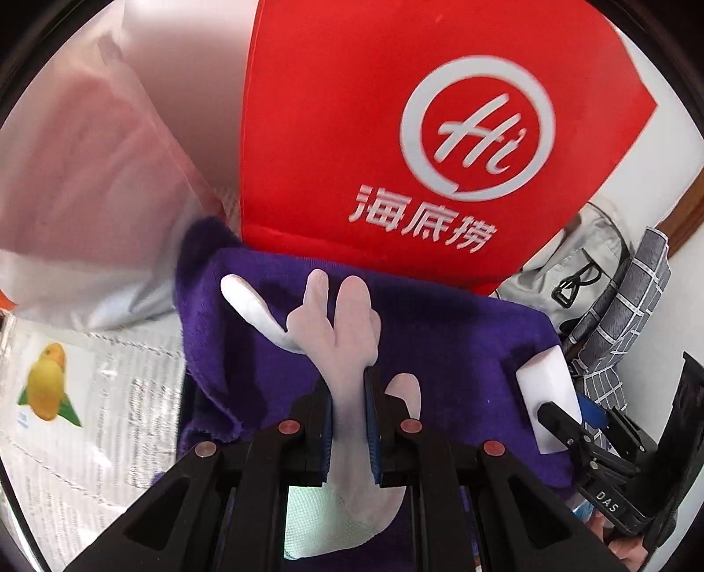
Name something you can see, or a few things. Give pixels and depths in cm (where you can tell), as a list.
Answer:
- translucent plastic bag (88, 176)
- pale lilac glove (348, 326): 14.0 cm
- white logo (411, 132): 10.3 cm
- purple towel (440, 335): 22.2 cm
- sponge (548, 396): 16.4 cm

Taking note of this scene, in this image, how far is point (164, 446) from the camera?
0.128 m

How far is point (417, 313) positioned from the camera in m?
0.213

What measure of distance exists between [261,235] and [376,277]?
0.085 meters

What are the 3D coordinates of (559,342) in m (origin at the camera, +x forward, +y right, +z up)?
(0.228, 0.231, -0.040)

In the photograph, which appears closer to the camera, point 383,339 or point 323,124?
point 323,124

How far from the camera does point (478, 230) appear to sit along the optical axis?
0.515ft

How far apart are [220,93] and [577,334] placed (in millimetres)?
432

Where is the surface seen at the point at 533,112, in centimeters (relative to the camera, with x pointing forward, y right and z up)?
(8.2, 9.0, 9.3)

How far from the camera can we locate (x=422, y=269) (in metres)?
0.194

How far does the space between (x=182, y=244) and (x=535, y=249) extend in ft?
0.843

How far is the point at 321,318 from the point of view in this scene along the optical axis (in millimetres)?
137

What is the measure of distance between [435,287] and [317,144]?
0.456 ft

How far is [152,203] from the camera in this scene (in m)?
0.110

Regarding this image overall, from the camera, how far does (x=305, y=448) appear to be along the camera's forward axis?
0.242 ft

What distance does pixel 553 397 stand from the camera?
16.1 cm

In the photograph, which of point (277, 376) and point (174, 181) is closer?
point (174, 181)

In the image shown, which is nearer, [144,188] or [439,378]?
[144,188]
